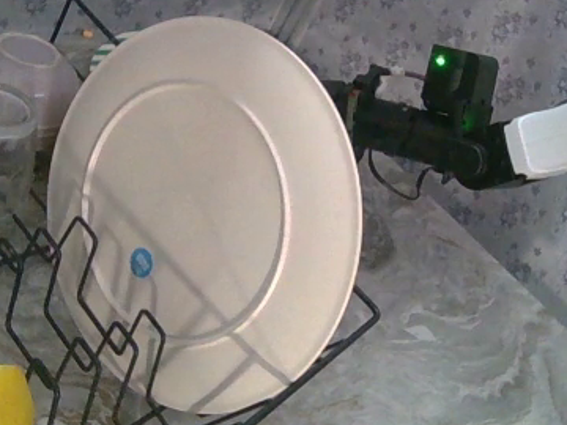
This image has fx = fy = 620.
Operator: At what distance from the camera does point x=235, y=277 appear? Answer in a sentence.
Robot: The photo places point x=235, y=277 at a depth of 379 mm.
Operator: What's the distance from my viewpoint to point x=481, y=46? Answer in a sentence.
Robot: The estimated depth of point x=481, y=46 from the camera is 831 mm.
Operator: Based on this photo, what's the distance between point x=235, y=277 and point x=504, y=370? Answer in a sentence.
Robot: A straight line from point x=235, y=277 to point x=504, y=370 would be 395 mm long.
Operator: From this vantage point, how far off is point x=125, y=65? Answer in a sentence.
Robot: Along the camera's viewing axis, point x=125, y=65 is 419 mm out.
